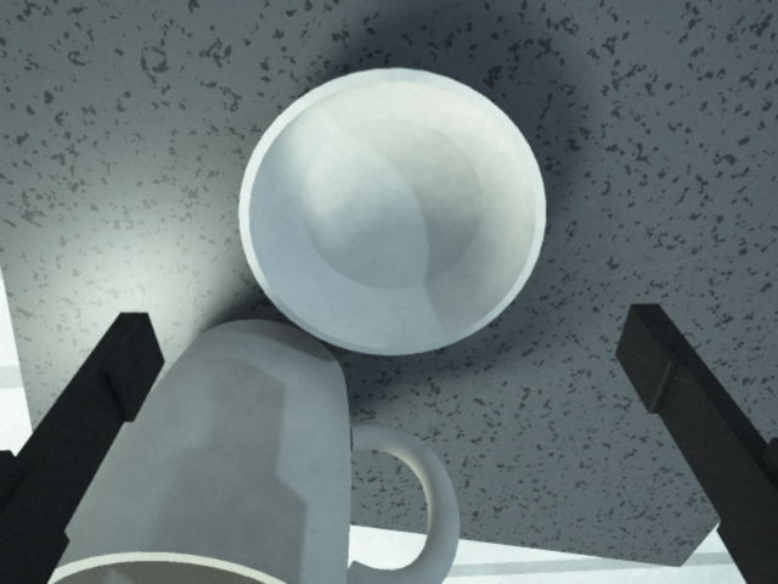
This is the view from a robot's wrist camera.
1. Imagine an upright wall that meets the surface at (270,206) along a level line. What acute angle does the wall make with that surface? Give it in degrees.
43
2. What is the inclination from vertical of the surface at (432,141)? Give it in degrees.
90
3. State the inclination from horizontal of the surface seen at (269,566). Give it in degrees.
90
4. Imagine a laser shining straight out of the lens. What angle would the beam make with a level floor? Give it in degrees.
60
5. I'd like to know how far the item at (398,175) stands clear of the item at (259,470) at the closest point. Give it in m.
0.013
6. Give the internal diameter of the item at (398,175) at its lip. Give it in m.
0.084
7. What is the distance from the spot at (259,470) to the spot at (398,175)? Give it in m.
0.095
